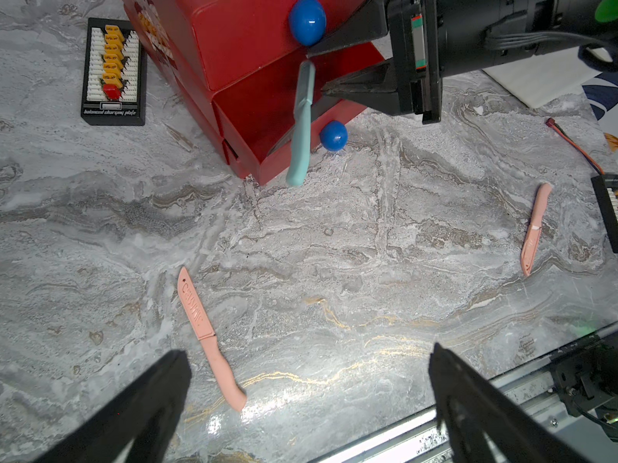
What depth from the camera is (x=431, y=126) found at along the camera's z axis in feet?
1.45

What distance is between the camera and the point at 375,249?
38.5 cm

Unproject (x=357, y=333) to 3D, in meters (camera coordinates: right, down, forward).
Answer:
(0.067, 0.130, 0.360)

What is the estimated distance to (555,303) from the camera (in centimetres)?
42.9

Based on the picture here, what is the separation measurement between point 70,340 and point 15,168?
206 millimetres

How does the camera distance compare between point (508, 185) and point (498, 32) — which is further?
point (508, 185)

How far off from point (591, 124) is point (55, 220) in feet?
3.07

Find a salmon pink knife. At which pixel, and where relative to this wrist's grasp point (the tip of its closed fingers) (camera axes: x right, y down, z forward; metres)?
(209, 340), offset (-0.121, 0.077, 0.224)

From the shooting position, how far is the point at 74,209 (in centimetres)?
32.0

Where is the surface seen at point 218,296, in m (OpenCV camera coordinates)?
(-0.115, 0.076, 0.334)

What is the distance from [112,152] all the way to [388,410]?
483 mm

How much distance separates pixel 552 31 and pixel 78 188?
18.56 inches

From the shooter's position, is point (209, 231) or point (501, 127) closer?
point (209, 231)

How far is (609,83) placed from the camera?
53.6 centimetres

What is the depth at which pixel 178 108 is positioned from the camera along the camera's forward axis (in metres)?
0.36

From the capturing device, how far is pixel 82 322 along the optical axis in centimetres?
30.4

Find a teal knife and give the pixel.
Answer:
(301, 125)

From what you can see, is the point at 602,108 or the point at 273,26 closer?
the point at 273,26

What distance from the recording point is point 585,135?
0.51 metres
